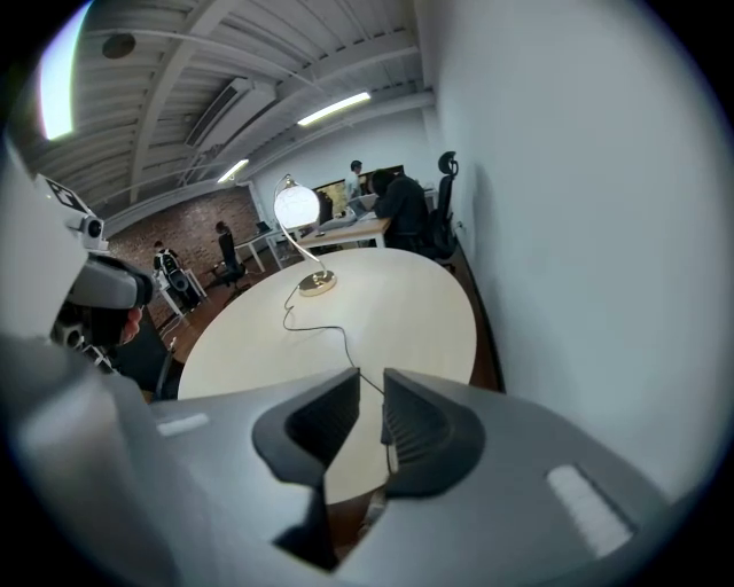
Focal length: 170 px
Ranking the surface at (498, 326) and the surface at (348, 157) by depth, the farther comes out as the surface at (348, 157).
The actual distance between the surface at (217, 311) and the surface at (396, 130) is close to 4.77m.
In this photo, of the surface at (246, 319) and the surface at (217, 311), the one closer to the camera is the surface at (246, 319).
From the lens, the surface at (461, 237) is about 1.98m away.
The vector from the surface at (348, 157) to the surface at (498, 326) has a length of 4.18m.
From the surface at (246, 319) to the surface at (461, 237) it is 2.28m.
